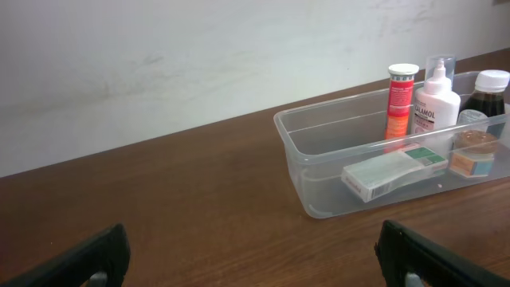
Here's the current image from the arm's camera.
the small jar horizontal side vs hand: Right
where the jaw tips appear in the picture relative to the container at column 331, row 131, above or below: Below
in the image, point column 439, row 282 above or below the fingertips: Below
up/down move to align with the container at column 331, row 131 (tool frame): 9 centimeters down
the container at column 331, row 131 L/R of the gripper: Right
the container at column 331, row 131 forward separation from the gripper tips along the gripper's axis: 30 centimeters
